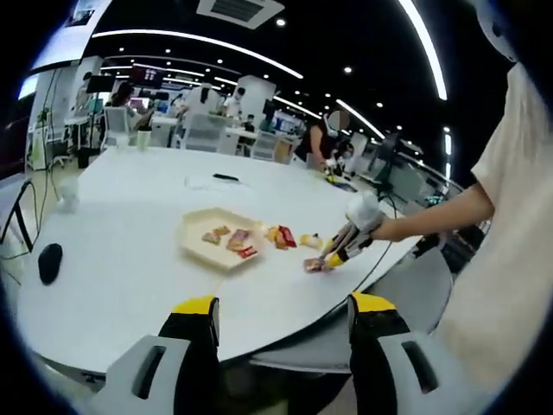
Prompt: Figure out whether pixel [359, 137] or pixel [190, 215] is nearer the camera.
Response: pixel [190, 215]

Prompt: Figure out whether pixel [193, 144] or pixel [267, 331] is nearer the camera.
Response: pixel [267, 331]

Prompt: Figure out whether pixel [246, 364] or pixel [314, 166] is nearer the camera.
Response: pixel [246, 364]

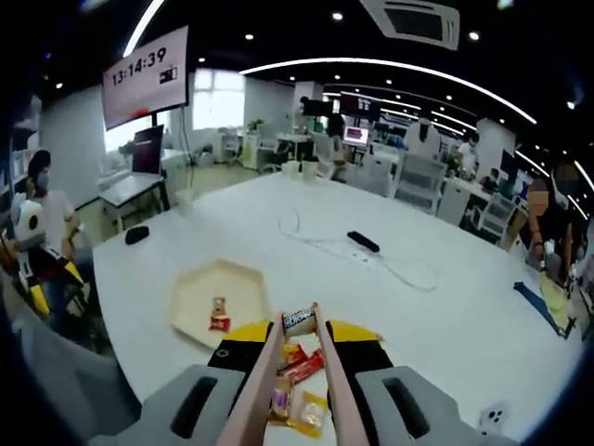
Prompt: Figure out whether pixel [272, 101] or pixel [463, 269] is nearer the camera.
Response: pixel [463, 269]

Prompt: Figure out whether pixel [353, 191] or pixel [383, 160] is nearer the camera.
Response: pixel [353, 191]

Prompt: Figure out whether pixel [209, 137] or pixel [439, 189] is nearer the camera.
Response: pixel [439, 189]

